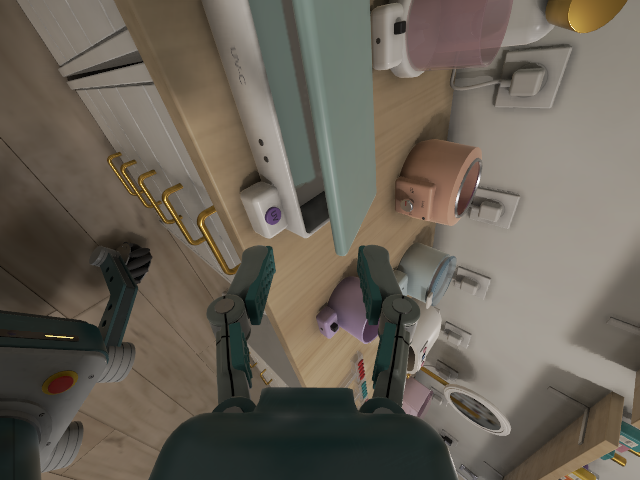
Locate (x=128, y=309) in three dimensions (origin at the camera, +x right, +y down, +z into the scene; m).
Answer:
(-0.481, 0.175, 0.660)

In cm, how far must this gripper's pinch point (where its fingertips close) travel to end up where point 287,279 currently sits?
23.6

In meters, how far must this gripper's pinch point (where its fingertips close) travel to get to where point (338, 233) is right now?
0.108

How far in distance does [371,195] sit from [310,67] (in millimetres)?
164

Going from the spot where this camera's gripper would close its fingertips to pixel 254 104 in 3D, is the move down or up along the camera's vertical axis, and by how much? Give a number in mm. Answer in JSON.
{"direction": "up", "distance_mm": 118}

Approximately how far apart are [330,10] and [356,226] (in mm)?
161

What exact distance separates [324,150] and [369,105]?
0.099 meters

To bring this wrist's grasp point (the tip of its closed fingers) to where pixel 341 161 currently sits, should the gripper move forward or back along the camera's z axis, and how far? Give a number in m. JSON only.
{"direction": "forward", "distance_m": 0.078}

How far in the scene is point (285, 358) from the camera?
1099 millimetres

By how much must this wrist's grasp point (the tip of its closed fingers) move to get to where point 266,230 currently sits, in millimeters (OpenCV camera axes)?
(-50, -23, 138)

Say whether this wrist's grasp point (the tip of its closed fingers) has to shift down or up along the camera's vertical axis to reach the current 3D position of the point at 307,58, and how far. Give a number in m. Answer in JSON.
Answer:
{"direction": "up", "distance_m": 0.116}

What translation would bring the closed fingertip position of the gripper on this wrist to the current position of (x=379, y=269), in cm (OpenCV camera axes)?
(2.6, -0.2, -1.3)

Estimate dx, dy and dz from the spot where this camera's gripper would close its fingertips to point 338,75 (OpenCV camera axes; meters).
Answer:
(0.014, -0.122, 0.054)

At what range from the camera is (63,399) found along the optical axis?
0.495 meters

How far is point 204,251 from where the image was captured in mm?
645

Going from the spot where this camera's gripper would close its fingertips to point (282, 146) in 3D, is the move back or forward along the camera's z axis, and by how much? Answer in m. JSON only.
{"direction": "forward", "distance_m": 0.092}

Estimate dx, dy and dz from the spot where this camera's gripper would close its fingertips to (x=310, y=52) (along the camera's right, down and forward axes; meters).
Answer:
(-0.003, -0.118, 0.026)

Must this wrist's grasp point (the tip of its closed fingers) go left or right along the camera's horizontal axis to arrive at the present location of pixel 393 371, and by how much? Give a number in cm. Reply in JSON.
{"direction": "right", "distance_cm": 2.3}

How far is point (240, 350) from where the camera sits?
0.079 meters

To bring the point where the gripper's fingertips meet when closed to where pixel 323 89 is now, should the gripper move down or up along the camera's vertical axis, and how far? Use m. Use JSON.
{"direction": "up", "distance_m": 0.104}
